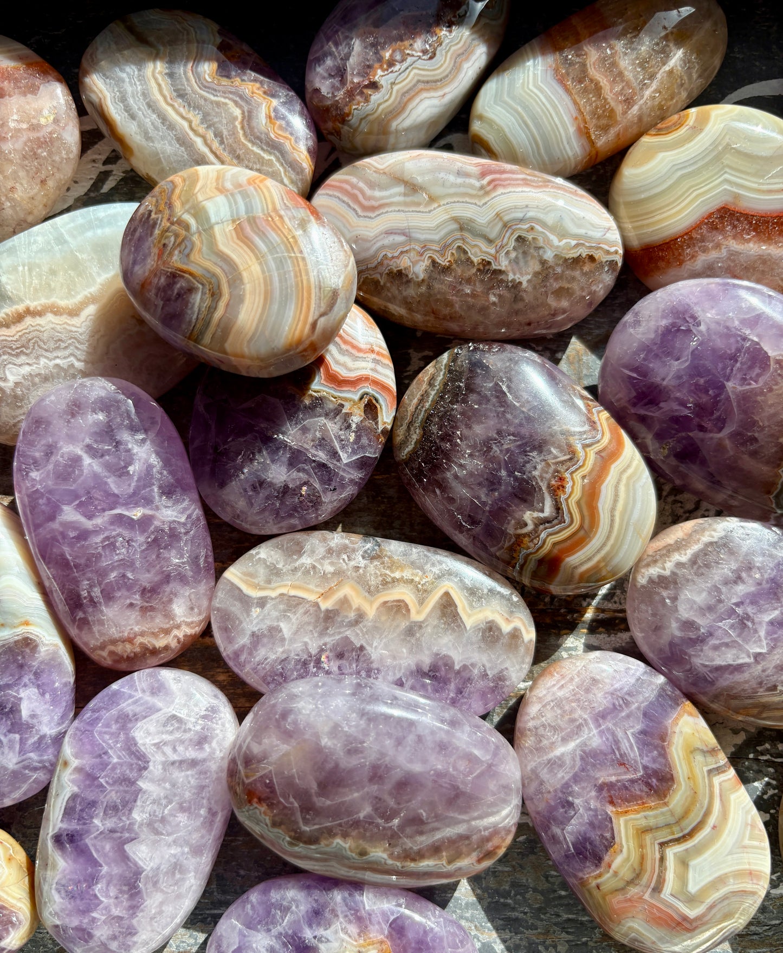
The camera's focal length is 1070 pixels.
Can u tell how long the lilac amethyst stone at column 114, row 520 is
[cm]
5.8 centimeters

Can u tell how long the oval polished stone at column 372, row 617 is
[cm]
6.5 centimeters

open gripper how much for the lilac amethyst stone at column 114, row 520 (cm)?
3.4 centimeters

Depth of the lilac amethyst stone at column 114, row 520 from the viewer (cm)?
20.9 centimeters

